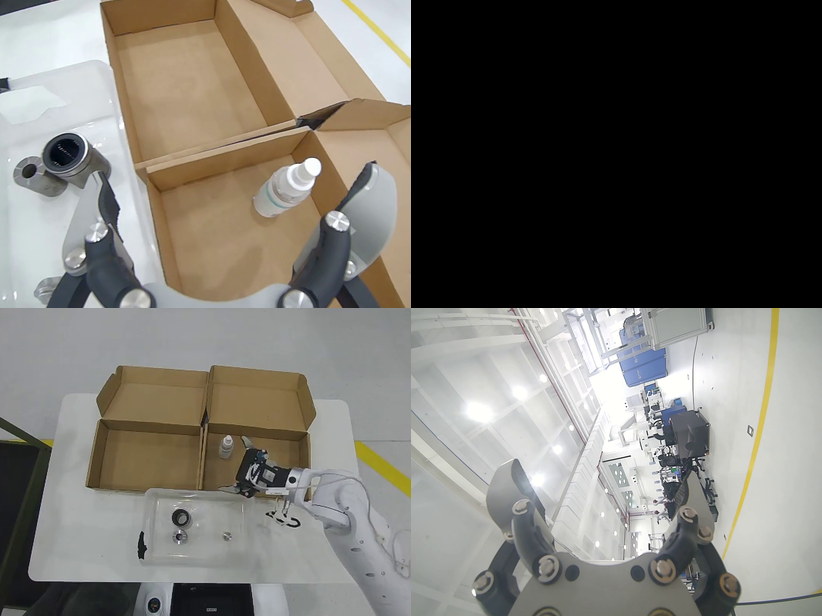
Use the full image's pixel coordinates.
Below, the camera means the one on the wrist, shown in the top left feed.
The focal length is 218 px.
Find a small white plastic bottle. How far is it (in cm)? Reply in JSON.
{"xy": [288, 192], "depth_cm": 20.3}
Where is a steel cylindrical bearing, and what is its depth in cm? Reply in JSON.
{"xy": [64, 152], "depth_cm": 25.5}
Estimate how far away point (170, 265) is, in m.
0.223
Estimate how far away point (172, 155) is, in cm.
25.0
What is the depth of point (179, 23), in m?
0.429
